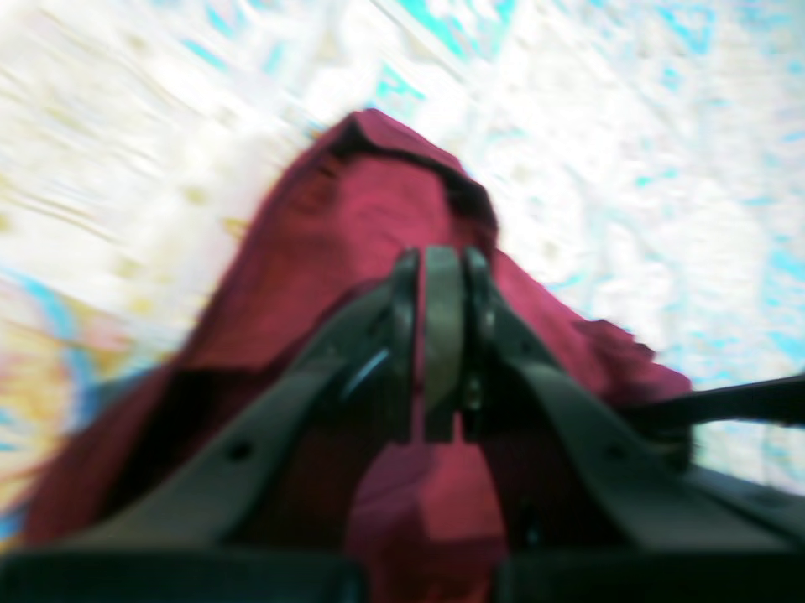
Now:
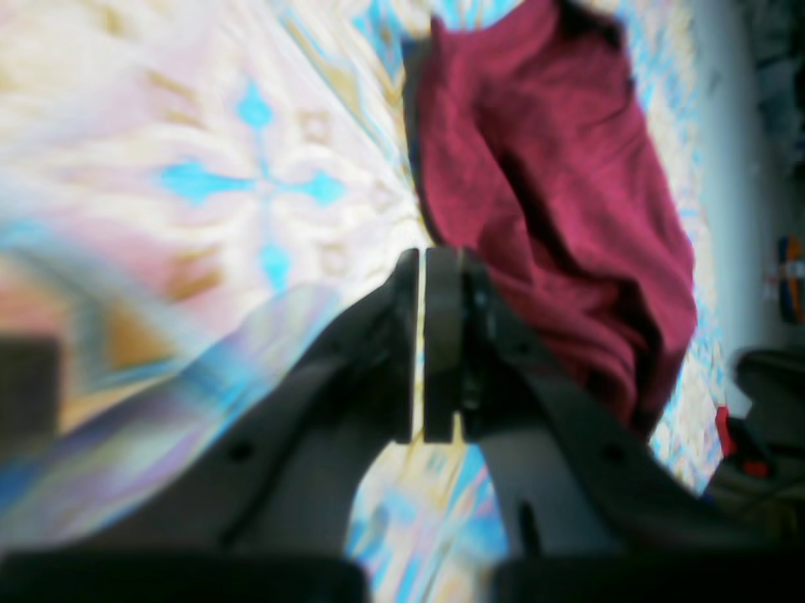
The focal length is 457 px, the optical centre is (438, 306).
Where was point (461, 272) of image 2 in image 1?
on the gripper
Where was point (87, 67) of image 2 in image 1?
[220, 217]
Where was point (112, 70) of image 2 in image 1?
[234, 213]
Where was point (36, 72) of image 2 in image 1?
[194, 232]
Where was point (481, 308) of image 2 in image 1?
on the gripper
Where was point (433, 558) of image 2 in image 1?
hidden
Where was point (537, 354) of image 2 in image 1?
on the gripper
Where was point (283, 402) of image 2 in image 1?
on the gripper
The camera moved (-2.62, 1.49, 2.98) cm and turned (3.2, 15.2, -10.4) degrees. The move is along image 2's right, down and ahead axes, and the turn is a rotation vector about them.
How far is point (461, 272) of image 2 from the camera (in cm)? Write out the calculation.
In image 1: it moves with the camera, so can't triangulate
Depth by eye ~ 10.3 cm
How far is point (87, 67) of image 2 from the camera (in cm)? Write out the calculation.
In image 1: (220, 217)
Lens distortion: small
With the camera's turn undone = (220, 217) rotated by (-3.2, -15.2, 10.4) degrees = (73, 173)
Shift in y = 173 - 67 = 106 px
Pixels from centre = 173 - 306 = -133 px
Depth = (focal length * move down - pixels from centre * move ahead) / shift = (457 * 1.49 - (-133) * 2.98) / 106 = (680.93 - (-396.34)) / 106 = 1077.27 / 106 = 10.2 cm
